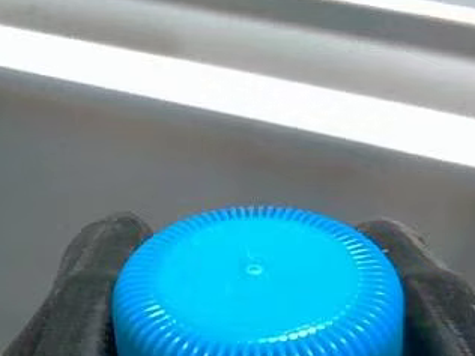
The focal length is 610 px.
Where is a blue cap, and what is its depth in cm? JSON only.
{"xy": [259, 311], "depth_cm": 6.3}
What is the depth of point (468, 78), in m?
0.196
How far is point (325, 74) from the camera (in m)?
0.209
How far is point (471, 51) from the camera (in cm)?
19.2
